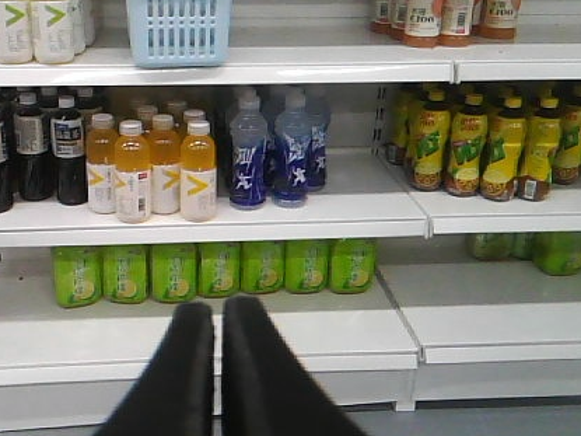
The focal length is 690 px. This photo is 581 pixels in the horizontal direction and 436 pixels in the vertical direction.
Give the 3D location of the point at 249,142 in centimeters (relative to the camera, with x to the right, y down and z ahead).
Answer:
(-7.5, -14.0, 128.0)

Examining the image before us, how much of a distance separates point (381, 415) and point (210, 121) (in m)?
0.687

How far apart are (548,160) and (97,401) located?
992mm

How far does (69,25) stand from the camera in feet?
3.544

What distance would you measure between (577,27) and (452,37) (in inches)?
15.19

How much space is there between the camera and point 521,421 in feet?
4.871

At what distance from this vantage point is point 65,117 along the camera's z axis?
123.6 cm

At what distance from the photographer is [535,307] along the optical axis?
1.569m

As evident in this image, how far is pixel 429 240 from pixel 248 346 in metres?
1.729

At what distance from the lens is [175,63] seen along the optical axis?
1.097 meters

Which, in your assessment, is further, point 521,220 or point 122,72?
point 521,220

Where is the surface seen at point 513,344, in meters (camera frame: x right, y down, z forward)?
(0.434, 0.246, 1.447)

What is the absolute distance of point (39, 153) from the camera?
1.275 m

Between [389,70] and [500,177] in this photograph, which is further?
[500,177]

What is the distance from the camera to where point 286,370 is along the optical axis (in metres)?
0.093

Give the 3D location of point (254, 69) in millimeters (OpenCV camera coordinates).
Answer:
(-61, -249, 1151)

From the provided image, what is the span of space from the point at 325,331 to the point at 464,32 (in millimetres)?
641

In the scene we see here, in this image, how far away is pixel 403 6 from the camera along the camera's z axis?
1.330 metres

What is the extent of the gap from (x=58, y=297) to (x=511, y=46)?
103.8 centimetres

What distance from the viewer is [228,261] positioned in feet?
4.841
